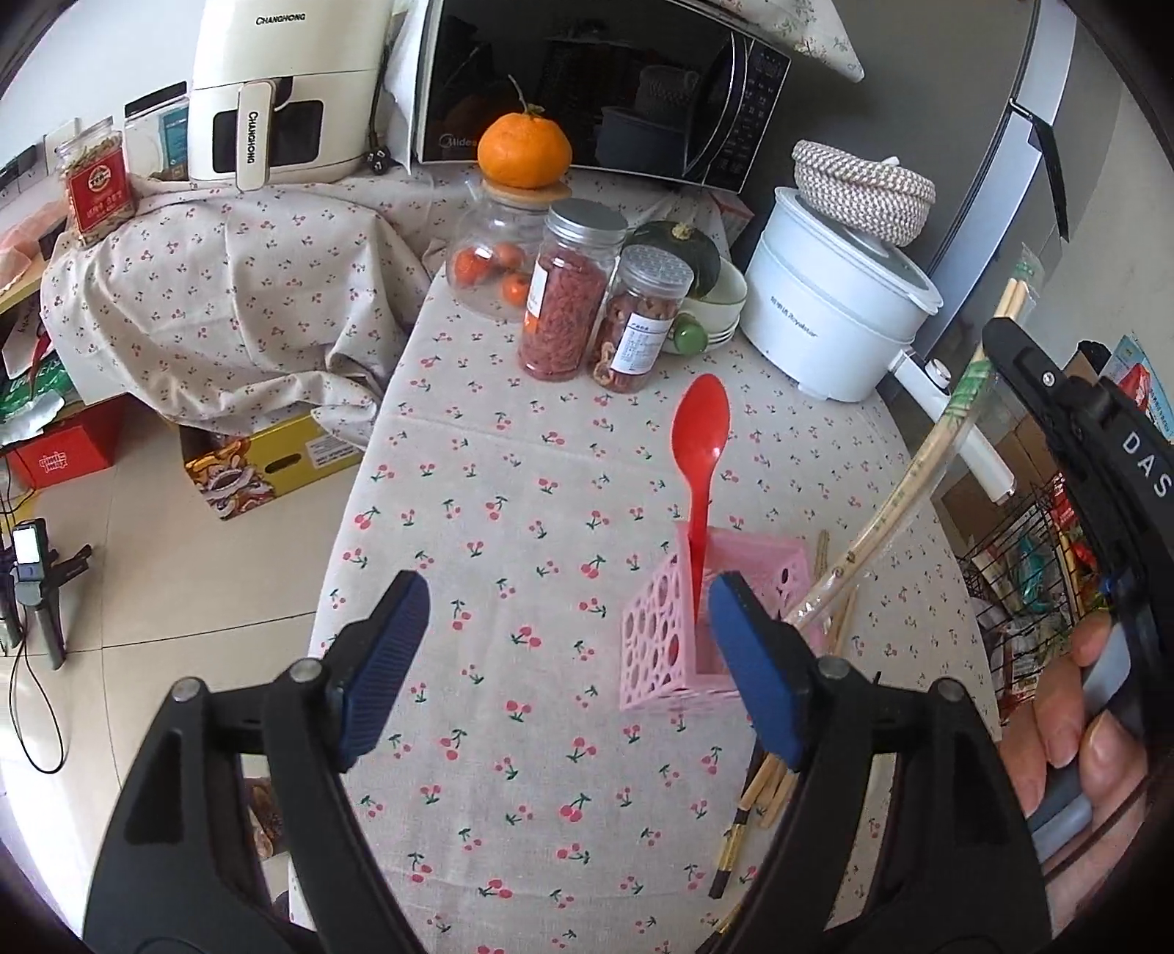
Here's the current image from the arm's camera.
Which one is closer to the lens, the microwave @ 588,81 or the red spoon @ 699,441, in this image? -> red spoon
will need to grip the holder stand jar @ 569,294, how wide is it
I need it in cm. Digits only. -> 5.4
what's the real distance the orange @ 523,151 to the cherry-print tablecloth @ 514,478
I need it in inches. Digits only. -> 10.5
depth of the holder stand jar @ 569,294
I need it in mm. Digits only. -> 312
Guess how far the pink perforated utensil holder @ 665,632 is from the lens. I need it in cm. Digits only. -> 19.2
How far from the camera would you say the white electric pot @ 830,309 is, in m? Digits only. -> 0.379
